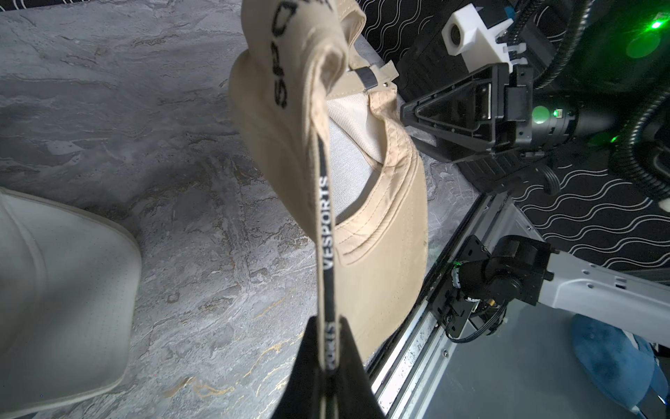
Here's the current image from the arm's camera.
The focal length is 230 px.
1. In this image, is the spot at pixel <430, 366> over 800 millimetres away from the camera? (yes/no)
No
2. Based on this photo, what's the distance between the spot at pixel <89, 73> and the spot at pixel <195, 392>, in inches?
About 17.0 inches
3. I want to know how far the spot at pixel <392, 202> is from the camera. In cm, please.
About 19.7 centimetres
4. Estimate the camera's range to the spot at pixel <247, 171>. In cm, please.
About 37.7 centimetres
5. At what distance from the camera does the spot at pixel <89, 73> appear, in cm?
About 34.0 centimetres
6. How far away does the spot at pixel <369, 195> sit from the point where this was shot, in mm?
About 190 millimetres
